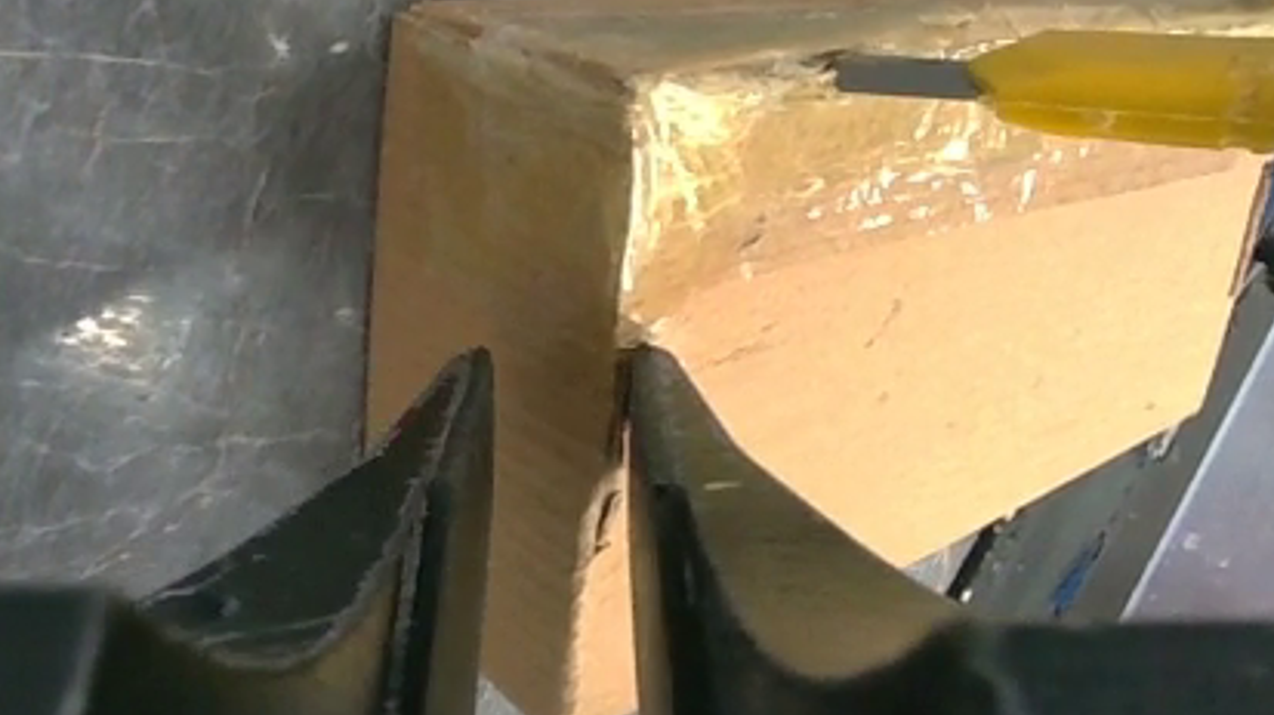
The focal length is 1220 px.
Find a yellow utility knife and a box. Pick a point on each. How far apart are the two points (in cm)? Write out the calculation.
Yellow utility knife: pixel (1087, 84), depth ≈ 12.0 cm
Box: pixel (936, 306), depth ≈ 18.4 cm
Gap in the image plane ≈ 2.7 cm
Depth gap = 18.4 - 12.0 = 6.4 cm
Total distance = √(gap in the image plane² + depth gap²) = √(2.7² + 6.4²) = 6.9 cm
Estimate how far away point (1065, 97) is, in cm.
12.2
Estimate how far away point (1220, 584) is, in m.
0.484
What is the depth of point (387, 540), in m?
0.089
